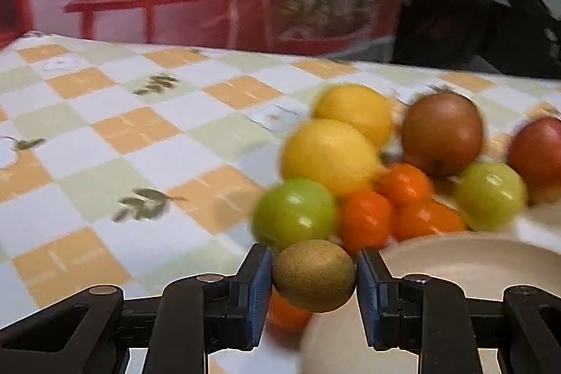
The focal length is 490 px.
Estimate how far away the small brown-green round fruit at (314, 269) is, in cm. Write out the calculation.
Actual span ~ 2.2 cm
Edges: (314, 240), (314, 312)
Span in pixels = 312 - 240 = 72 px
Distance = focal length * actual span / span in pixels = 490 * 2.2 / 72 = 15.0 cm
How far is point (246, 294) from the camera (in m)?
0.112
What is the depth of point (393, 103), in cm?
45.7
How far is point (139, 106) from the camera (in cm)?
40.5
